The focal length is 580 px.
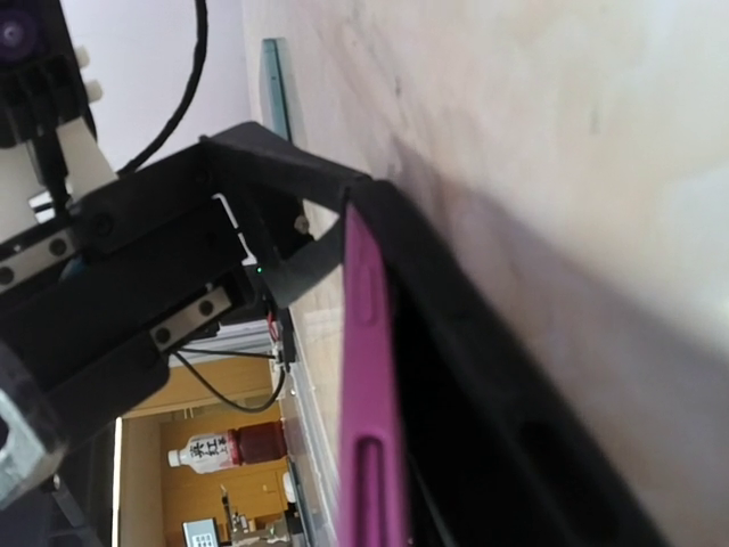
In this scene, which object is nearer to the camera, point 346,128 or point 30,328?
point 30,328

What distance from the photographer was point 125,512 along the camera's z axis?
5.45m

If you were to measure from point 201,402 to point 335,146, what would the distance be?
170.2 cm

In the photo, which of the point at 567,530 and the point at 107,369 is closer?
the point at 567,530

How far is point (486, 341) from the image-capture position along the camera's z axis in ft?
0.28

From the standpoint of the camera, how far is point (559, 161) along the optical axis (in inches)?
2.81

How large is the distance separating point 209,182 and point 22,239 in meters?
0.07

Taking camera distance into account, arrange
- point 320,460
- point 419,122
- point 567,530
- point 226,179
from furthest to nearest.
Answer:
point 320,460
point 226,179
point 419,122
point 567,530

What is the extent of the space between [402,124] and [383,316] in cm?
5.7

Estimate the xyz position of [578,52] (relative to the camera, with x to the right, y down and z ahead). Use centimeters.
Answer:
(2.6, -2.6, 6.3)

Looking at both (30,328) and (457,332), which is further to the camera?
(30,328)

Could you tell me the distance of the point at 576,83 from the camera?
6.5 centimetres

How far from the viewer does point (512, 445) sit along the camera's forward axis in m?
0.07

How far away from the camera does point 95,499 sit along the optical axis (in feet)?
17.44

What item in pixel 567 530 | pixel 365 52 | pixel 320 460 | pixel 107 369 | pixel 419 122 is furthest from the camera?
pixel 320 460

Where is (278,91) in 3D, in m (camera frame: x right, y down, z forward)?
(-0.048, -0.109, 0.338)

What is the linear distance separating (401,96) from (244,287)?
118mm

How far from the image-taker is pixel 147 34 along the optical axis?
0.64m

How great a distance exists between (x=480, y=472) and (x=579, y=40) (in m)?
0.06

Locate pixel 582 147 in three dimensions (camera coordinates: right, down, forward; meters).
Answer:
(0.027, -0.015, 0.066)

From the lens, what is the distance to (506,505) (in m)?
0.07

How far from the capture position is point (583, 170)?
0.07m

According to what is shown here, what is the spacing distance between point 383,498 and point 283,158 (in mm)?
124
